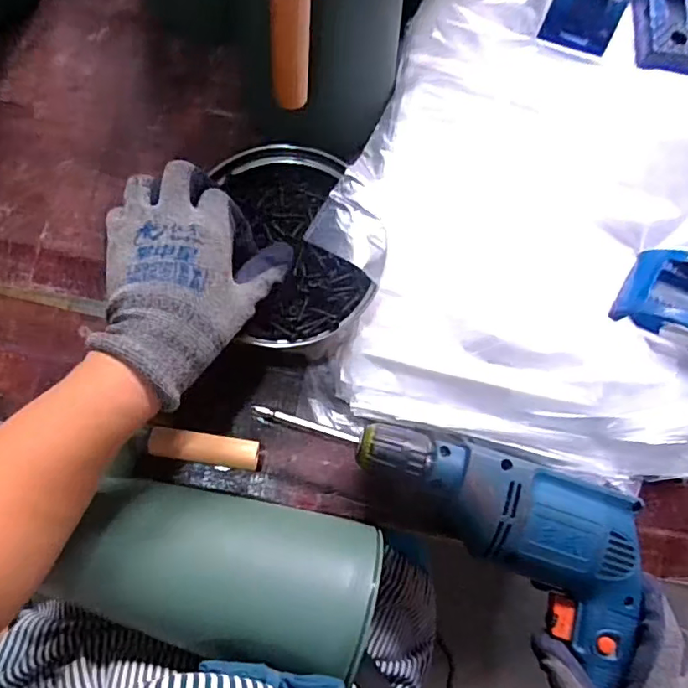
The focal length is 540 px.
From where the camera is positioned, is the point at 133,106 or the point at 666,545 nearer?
the point at 666,545

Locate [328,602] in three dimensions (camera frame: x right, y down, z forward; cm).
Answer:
(-1.1, 17.5, 33.7)

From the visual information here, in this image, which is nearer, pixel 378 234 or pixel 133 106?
pixel 378 234

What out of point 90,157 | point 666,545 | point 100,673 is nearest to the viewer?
point 100,673

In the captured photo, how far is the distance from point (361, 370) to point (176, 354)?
16.2 centimetres

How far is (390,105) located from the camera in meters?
0.488

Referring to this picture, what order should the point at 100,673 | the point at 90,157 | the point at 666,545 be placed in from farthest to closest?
the point at 90,157, the point at 666,545, the point at 100,673

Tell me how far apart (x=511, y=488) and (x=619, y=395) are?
13.6 centimetres

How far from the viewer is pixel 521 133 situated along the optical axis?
490 millimetres

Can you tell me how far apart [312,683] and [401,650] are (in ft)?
0.629

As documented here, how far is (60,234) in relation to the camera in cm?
45.9

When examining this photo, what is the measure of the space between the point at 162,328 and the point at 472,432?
0.823ft

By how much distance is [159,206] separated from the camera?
1.126 feet

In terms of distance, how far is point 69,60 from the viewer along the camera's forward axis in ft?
1.671

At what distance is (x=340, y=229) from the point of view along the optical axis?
404mm

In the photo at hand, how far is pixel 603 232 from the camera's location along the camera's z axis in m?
0.483

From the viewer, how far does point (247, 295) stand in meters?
0.355

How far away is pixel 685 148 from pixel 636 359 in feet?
0.582

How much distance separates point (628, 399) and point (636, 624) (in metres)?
0.169

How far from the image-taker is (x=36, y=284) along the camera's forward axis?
0.448 m

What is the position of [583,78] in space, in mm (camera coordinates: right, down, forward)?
(194, -209, 484)

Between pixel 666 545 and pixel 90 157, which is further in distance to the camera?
pixel 90 157

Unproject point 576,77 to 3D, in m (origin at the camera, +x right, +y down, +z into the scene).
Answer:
(0.188, -0.209, 0.484)
